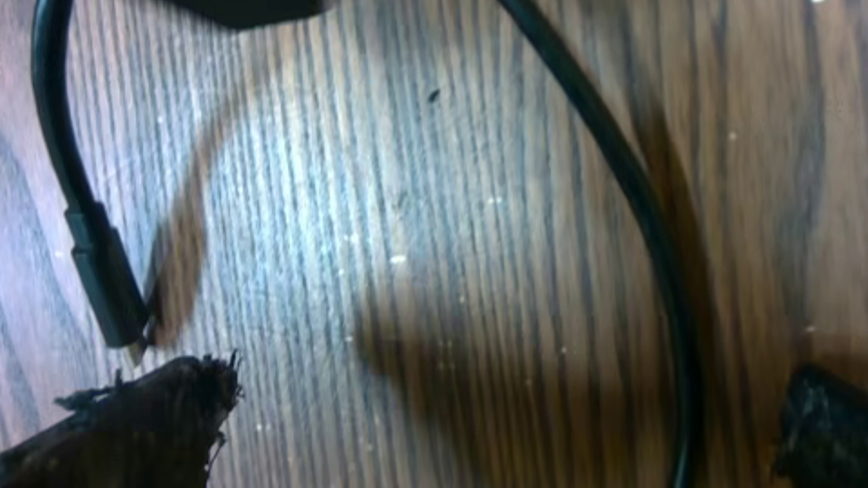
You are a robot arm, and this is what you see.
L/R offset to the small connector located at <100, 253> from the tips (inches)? 3 to the left
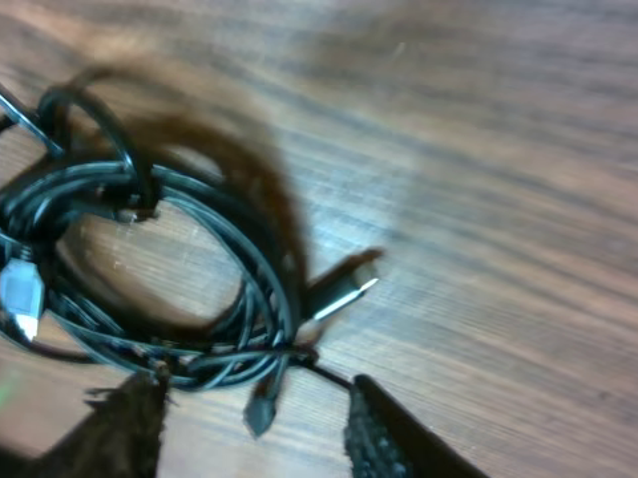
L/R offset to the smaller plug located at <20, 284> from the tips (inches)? 4 to the left
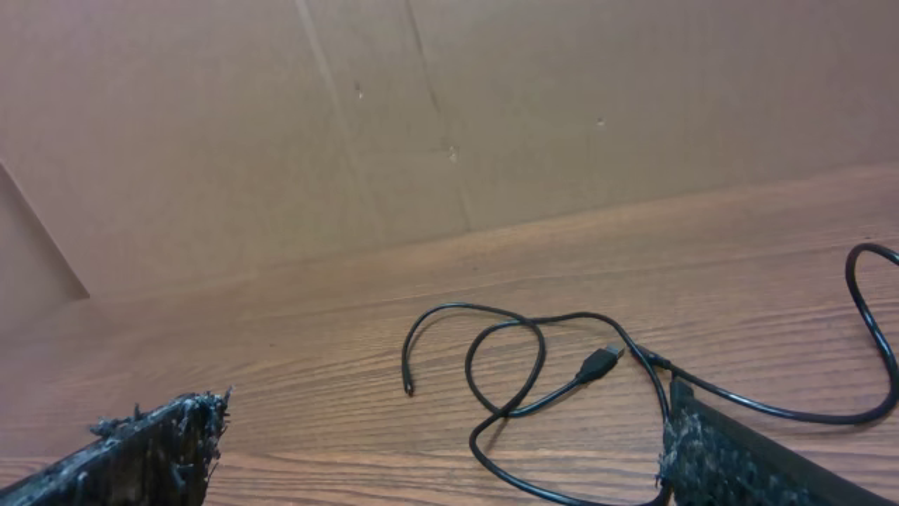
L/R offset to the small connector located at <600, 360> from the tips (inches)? 5 to the right
